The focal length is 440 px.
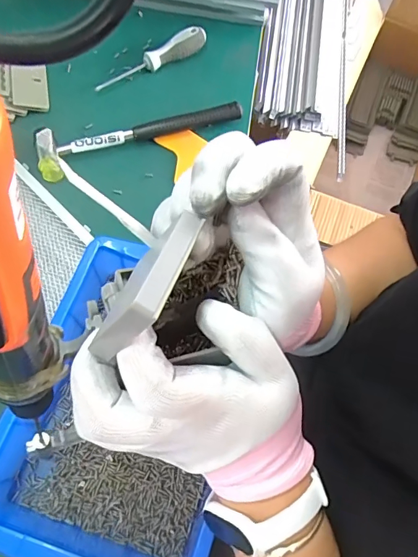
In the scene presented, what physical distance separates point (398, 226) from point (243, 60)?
37.2 cm

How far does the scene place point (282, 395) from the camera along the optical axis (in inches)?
9.25

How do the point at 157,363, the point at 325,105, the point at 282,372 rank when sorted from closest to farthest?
the point at 157,363 → the point at 282,372 → the point at 325,105

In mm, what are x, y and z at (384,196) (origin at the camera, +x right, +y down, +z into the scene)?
(457, -213, 1142)

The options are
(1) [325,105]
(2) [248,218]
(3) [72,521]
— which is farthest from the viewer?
(1) [325,105]

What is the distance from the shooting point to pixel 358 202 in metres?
1.179

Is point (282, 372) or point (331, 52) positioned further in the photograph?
point (331, 52)

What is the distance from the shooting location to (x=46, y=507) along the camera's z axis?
370 millimetres

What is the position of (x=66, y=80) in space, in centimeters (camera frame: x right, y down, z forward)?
(-17.7, -24.6, 54.5)

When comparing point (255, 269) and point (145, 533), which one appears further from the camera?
point (145, 533)

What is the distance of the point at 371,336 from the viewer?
0.283 meters

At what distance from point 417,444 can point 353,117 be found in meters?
1.101

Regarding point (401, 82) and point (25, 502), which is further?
point (401, 82)

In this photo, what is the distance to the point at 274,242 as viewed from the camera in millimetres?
221

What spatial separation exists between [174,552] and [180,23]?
0.622 meters

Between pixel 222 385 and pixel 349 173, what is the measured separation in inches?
42.35

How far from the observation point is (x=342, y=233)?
2.960 ft

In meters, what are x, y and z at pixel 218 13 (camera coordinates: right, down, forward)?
(0.013, -0.350, 0.579)

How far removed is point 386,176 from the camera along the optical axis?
1164 mm

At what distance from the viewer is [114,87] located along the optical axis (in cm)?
54.6

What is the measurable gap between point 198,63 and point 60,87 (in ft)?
0.590

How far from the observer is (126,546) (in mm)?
365

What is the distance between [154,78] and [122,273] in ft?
1.317
